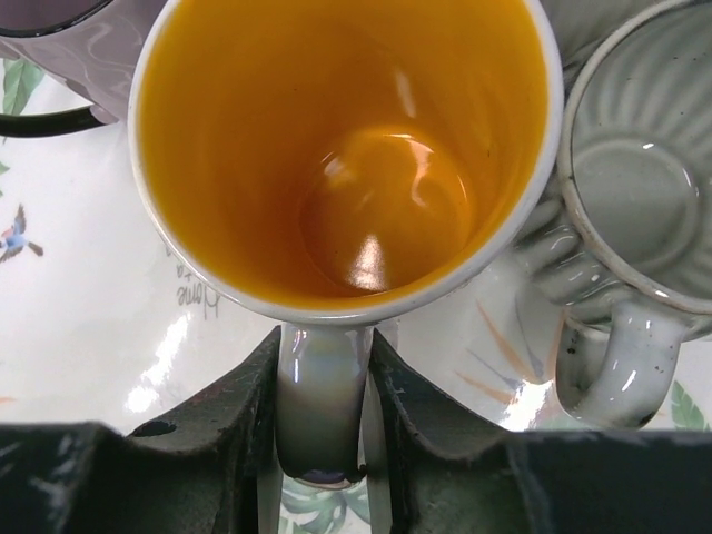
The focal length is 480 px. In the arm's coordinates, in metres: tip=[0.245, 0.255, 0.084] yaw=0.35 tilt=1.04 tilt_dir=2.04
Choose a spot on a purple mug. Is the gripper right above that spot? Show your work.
Purple mug: pixel (77, 36)
Spot straight below the gripper: (325, 336)
Error right in the image: about -0.075 m
Error up in the image: about 0.094 m
Image right, in the arm's axes = (cos(yaw), sin(yaw)) = (cos(0.35), sin(0.35)) = (0.939, 0.343)
Image up, in the arm's axes = (-sin(yaw), cos(yaw)) = (-0.343, 0.939)
Move = error right * image right + error up * image up = -0.075 * (0.939, 0.343) + 0.094 * (-0.343, 0.939) = (-0.103, 0.063) m
Target = tip + move = (0.245, 0.255) + (-0.103, 0.063) = (0.142, 0.318) m
Length of the move = sqrt((-0.103)^2 + 0.063^2) = 0.121 m
Lined up (within 0.02 m)? 0.121 >= 0.02, so no
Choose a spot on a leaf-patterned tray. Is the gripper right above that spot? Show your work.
Leaf-patterned tray: pixel (45, 322)
Spot straight below the gripper: (325, 336)
Error right in the image: about -0.160 m
Error up in the image: about 0.008 m
Image right, in the arm's axes = (cos(yaw), sin(yaw)) = (cos(0.35), sin(0.35)) = (0.939, 0.343)
Image up, in the arm's axes = (-sin(yaw), cos(yaw)) = (-0.343, 0.939)
Move = error right * image right + error up * image up = -0.160 * (0.939, 0.343) + 0.008 * (-0.343, 0.939) = (-0.153, -0.047) m
Target = tip + move = (0.245, 0.255) + (-0.153, -0.047) = (0.092, 0.208) m
Length of the move = sqrt((-0.153)^2 + (-0.047)^2) = 0.160 m
Lined up (within 0.02 m)? 0.160 >= 0.02, so no
